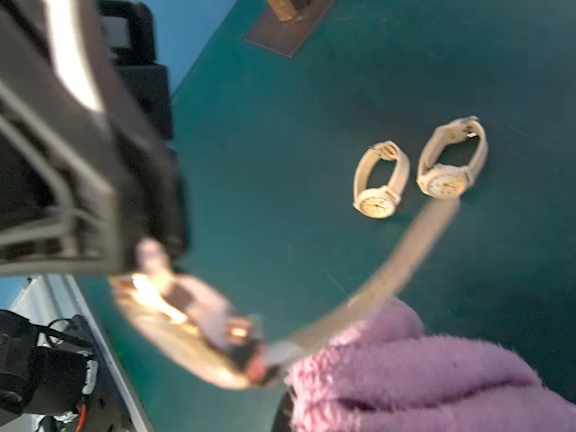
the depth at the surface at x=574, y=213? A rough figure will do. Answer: 26cm
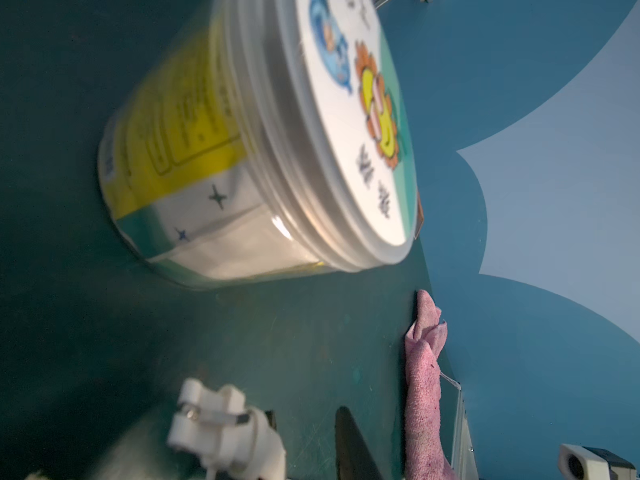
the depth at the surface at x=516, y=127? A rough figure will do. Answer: 43cm
